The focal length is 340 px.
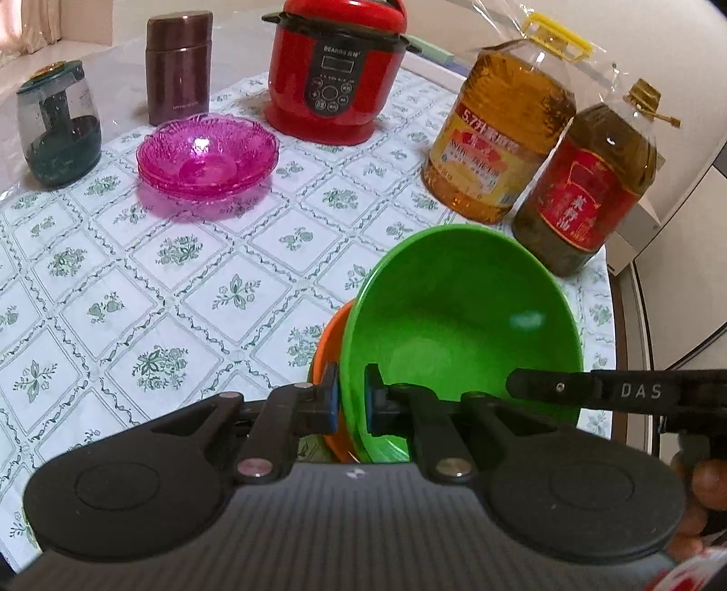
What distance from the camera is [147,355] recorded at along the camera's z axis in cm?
24.6

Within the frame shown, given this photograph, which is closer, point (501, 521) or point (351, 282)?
point (501, 521)

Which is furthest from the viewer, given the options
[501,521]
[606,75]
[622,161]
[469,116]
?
[606,75]

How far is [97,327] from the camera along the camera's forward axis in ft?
0.80

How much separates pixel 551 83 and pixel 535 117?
0.06 meters

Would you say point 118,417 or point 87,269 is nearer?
point 118,417

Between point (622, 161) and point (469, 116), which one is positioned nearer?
point (622, 161)

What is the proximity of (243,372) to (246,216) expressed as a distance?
7.61 inches

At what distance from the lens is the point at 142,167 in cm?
31.7

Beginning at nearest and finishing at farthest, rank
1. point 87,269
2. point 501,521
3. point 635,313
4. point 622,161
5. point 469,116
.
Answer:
point 501,521 < point 87,269 < point 622,161 < point 469,116 < point 635,313

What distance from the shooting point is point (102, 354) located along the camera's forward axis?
9.08 inches

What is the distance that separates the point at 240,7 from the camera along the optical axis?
107.5 centimetres

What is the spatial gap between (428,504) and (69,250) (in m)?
0.41

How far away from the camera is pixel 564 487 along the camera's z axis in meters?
0.05

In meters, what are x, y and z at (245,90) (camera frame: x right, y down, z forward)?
(-0.223, -0.401, 0.579)

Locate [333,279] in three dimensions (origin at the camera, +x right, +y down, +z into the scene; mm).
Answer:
(-22, -9, 353)

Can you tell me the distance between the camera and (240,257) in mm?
340

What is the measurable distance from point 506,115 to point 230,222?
385mm

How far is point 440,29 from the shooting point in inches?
51.28

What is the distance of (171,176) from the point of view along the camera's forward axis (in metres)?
0.36

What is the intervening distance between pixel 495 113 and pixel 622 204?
228mm

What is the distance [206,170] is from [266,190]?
88 millimetres

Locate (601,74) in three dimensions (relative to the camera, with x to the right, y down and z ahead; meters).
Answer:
(1.192, -1.031, 1.058)
